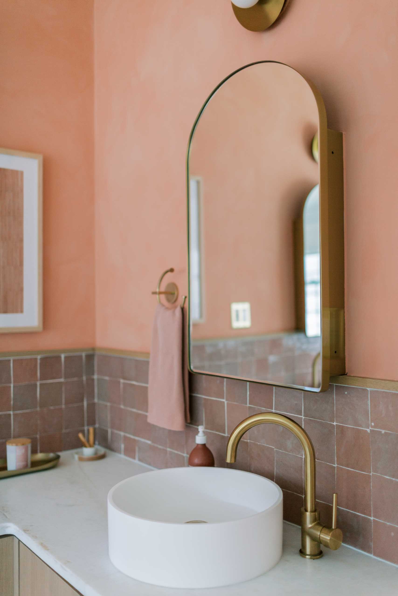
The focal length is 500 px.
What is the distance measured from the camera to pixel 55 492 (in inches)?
59.9

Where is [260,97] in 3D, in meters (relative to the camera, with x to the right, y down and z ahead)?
(0.16, -0.52, 1.32)

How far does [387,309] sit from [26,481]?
1252 millimetres

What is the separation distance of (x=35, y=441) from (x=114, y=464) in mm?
334

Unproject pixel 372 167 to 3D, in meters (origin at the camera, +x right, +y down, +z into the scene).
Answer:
(0.37, -0.28, 1.06)

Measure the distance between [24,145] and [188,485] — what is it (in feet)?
4.50

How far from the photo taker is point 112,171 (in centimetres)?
198

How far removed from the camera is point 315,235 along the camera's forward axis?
3.74 feet

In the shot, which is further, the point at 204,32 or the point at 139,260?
the point at 139,260

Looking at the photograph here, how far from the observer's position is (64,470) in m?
1.74

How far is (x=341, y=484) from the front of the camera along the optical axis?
44.1 inches

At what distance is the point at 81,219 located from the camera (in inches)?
81.0

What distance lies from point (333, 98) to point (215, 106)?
0.41m

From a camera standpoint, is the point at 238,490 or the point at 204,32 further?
the point at 204,32

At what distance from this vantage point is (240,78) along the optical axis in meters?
1.37

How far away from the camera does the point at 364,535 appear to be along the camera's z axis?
3.53ft

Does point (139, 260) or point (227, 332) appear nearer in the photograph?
point (227, 332)

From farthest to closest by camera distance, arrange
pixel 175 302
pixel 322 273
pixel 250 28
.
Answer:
pixel 175 302 > pixel 250 28 > pixel 322 273

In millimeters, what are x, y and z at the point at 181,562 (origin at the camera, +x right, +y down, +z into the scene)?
(-33, 496, 945)

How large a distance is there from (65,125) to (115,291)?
695 mm

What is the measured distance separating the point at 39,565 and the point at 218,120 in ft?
4.08

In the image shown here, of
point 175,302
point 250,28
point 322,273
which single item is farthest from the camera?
point 175,302

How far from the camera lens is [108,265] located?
2.02 m
